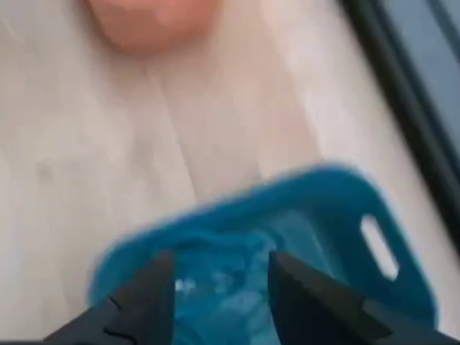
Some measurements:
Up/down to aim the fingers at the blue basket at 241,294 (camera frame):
down
